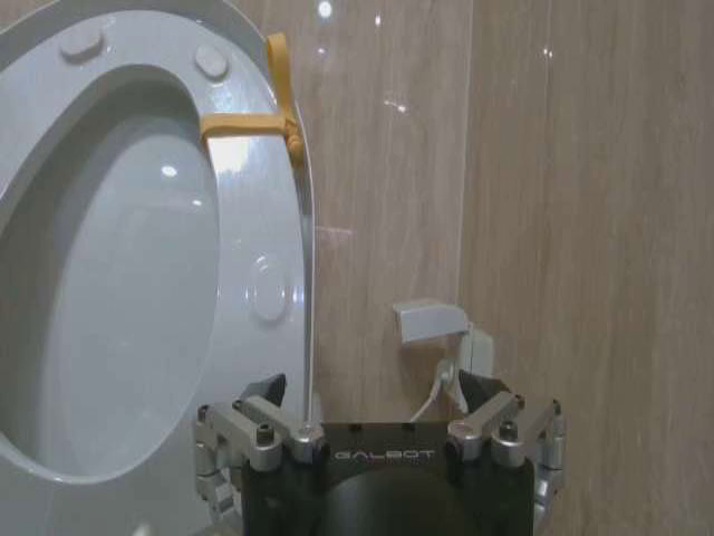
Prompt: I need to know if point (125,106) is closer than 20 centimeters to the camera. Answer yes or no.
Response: No

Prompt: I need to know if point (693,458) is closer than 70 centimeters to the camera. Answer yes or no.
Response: Yes

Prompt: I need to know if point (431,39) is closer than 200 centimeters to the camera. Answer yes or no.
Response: Yes

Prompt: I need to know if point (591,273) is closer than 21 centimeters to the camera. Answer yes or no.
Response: No

